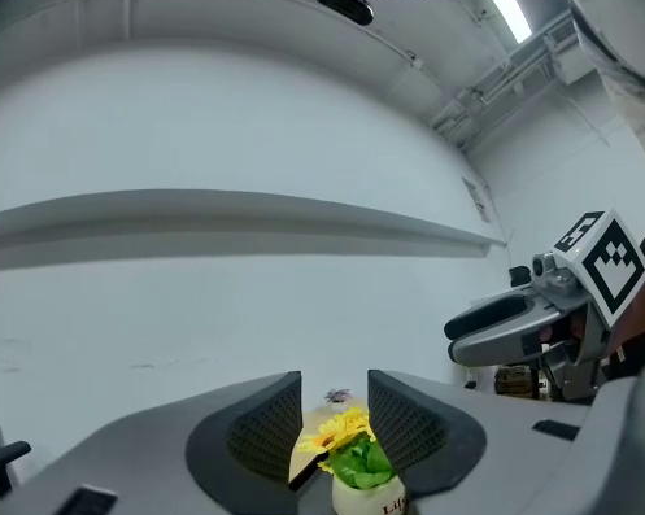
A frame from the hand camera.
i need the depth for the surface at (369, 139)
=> ~1142 millimetres
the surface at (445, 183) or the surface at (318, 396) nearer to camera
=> the surface at (318, 396)
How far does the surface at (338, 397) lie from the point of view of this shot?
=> ~539 millimetres
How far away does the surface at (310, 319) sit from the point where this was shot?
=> ~721 millimetres
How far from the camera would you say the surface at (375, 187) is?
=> ~950 millimetres
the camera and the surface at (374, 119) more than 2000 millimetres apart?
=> no
